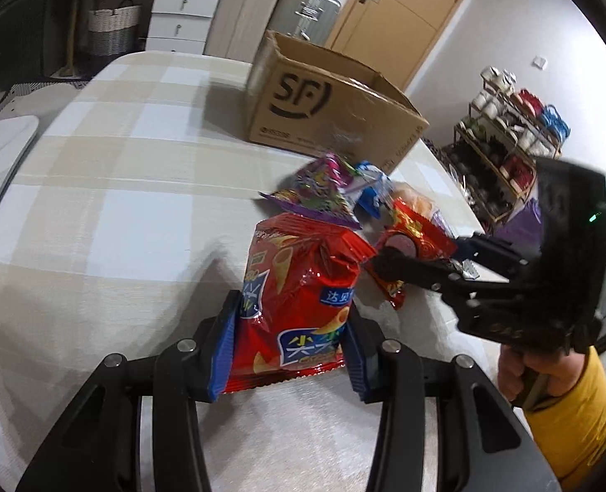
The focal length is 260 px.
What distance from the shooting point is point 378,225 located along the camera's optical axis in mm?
290

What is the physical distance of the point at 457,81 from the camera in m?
1.901

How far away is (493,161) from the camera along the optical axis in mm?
1486

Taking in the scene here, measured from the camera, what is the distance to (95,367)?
10.6cm

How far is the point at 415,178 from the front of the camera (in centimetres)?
44.3

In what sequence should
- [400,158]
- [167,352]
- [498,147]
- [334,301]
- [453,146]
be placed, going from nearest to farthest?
[167,352] < [334,301] < [400,158] < [498,147] < [453,146]

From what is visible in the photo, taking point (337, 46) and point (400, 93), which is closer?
point (400, 93)

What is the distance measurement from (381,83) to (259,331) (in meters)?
0.466

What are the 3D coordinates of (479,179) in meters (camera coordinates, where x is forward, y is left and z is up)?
(1.671, -1.456, 0.516)

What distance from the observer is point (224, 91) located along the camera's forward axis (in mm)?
350

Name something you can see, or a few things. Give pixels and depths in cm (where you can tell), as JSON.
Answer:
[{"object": "shoe rack", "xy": [517, 137]}, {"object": "box", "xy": [330, 108], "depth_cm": 26.4}, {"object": "red chip bag", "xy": [297, 278], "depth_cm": 9.4}]

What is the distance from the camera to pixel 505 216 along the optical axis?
1.502 metres

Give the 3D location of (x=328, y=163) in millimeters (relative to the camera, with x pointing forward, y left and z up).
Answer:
(223, -23, 75)

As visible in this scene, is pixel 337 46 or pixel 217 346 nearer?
pixel 217 346

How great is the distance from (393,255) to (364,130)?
0.182 meters

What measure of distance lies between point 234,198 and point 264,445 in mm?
208

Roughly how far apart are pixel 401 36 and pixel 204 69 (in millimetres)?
2760

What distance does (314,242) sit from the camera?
3.76 inches
